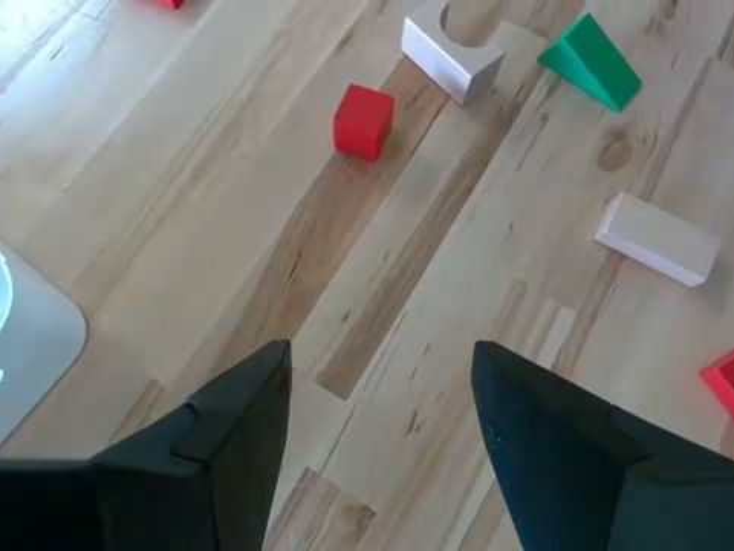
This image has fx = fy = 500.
Give me the depth of the spot at column 202, row 513. (in mm)
Depth: 52 mm.

Depth estimate for the spot at column 392, row 352, please. (in mm)
282 mm.

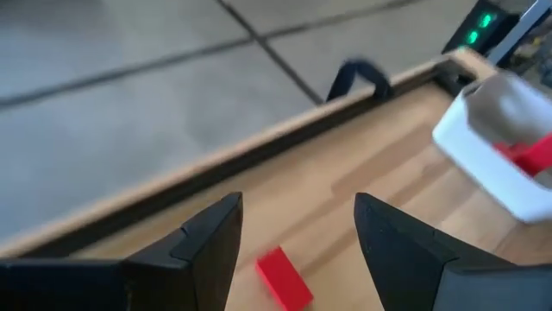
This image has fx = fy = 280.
Give me the depth of the spot at column 85, row 23. (in mm)
Depth: 1819 mm.

Depth estimate for the spot at column 490, row 111, please. (in mm)
469 mm.

